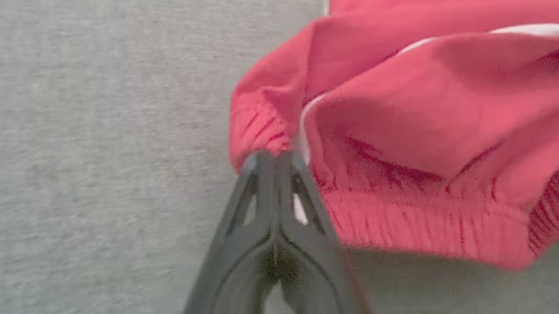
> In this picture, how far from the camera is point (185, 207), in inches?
Around 5.5 in
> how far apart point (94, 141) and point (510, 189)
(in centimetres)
Around 12.4 cm
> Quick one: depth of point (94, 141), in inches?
Around 5.6 in
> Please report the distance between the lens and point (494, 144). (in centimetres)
Around 12.5 cm
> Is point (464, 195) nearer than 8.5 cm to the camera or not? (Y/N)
N
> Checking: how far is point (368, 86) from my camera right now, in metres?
Around 0.116 m
